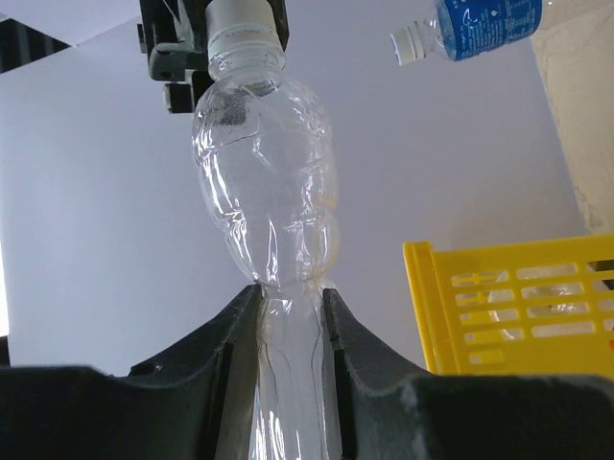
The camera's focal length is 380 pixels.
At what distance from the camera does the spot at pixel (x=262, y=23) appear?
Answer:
Estimated at 0.146 m.
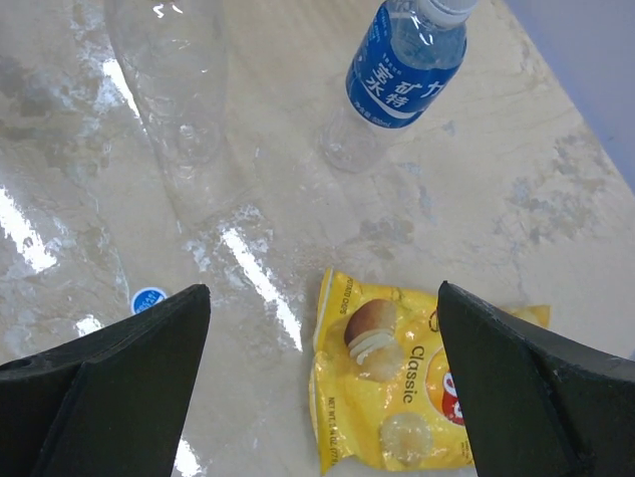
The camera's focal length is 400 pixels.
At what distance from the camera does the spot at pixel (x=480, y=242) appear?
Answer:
Estimated at 0.418 m.
